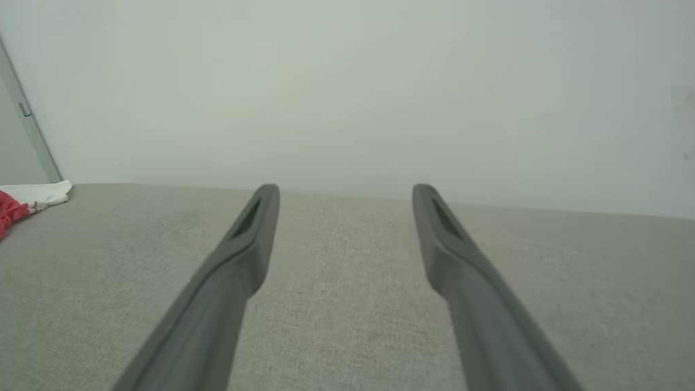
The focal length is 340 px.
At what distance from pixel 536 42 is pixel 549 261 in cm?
35.0

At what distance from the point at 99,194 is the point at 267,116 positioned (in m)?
0.316

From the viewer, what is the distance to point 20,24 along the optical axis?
695 millimetres

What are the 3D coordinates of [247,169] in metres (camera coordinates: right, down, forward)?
(-0.217, -0.058, 0.714)

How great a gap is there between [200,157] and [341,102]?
35.5 cm

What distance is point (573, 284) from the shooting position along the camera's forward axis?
292 mm

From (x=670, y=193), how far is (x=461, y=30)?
43.6 centimetres

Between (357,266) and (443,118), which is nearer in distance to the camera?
(357,266)

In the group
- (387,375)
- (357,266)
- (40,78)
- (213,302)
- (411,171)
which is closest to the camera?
(213,302)

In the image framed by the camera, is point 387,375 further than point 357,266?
No

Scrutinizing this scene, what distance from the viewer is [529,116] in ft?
1.758

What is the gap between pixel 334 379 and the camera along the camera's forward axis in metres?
0.226

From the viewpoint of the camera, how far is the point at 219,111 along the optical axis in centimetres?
66.8

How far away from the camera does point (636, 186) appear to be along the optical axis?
0.544 meters

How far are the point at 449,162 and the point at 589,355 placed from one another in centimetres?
40.7

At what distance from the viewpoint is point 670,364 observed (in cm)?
22.2

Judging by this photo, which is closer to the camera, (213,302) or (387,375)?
(213,302)

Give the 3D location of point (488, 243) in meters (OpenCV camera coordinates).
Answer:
(0.146, 0.049, 0.352)

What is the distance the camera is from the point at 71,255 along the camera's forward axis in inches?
14.32

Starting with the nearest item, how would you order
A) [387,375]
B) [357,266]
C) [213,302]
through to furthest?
[213,302] < [387,375] < [357,266]

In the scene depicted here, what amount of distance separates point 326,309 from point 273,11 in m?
0.511

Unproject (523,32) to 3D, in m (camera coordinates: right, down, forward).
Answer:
(0.264, -0.246, 0.485)

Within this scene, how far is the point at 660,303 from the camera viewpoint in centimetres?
26.9
